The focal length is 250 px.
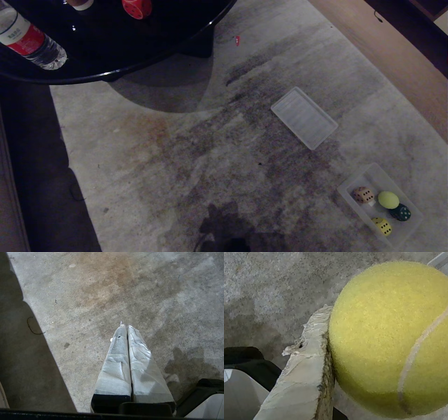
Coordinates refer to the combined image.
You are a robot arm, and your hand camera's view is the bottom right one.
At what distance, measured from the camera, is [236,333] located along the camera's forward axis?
2.179 feet

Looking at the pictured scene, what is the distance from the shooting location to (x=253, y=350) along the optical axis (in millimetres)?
608

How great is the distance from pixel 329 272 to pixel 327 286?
0.035 meters

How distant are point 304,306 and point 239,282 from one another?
17.4cm

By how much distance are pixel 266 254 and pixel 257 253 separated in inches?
0.89

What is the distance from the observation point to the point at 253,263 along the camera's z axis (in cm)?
64.1

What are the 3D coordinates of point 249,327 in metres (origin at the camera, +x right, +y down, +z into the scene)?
(-0.210, -0.022, 0.656)

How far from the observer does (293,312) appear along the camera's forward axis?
62.9 cm

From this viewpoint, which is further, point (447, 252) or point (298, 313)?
point (298, 313)

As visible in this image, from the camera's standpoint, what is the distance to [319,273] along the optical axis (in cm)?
60.7

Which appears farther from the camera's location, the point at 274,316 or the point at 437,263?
the point at 274,316

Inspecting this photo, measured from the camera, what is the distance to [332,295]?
60.6 cm

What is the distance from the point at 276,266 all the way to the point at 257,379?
0.342 metres

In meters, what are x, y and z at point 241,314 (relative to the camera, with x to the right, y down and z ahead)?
(-0.232, -0.053, 0.658)

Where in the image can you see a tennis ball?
[400, 336]

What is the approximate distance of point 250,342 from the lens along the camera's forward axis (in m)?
0.659

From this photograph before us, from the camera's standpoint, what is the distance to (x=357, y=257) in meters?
0.585
